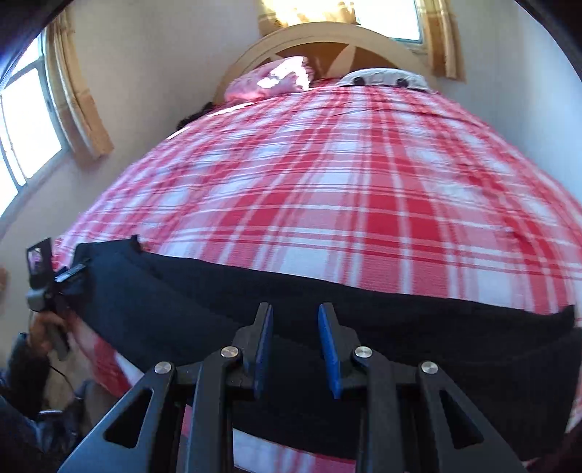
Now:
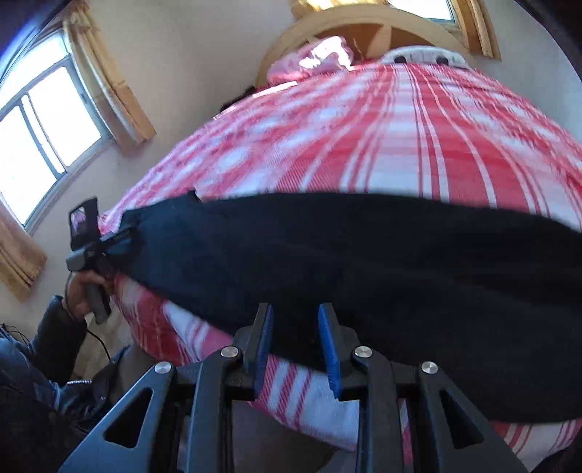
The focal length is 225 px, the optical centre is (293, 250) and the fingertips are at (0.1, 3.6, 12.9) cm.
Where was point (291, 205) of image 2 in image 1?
[212, 273]
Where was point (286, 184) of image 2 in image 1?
[214, 243]
